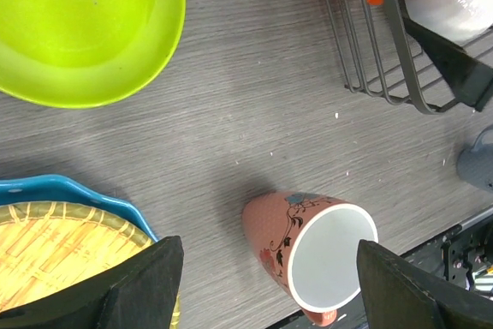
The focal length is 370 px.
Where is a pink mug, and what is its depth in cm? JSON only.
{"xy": [305, 229], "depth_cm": 24.2}
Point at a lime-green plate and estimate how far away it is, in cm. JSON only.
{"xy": [69, 49], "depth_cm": 23.6}
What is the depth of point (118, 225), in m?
0.249
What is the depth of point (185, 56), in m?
0.279
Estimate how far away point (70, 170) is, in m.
0.257
